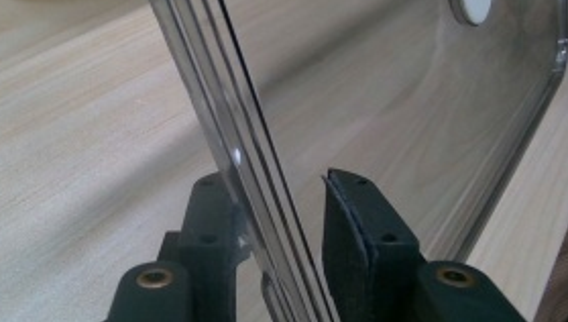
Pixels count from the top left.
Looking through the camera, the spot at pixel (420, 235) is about 20.2 centimetres away.
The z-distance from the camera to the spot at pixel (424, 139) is 23.7 centimetres.
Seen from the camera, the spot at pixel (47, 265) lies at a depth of 13.4 centimetres.
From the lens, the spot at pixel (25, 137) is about 15.4 centimetres away.
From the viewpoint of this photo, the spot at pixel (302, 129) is 20.8 centimetres away.
